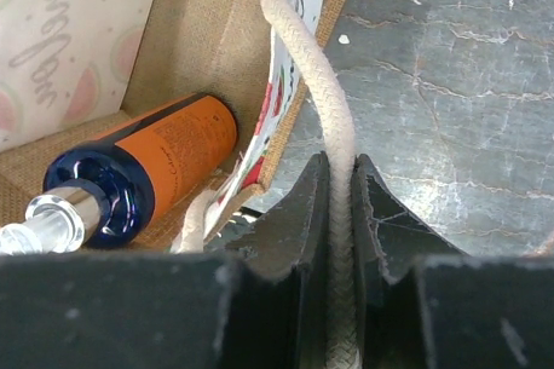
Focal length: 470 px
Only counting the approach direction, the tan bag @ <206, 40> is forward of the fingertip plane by 0.174 m.
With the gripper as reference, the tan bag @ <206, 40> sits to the left.
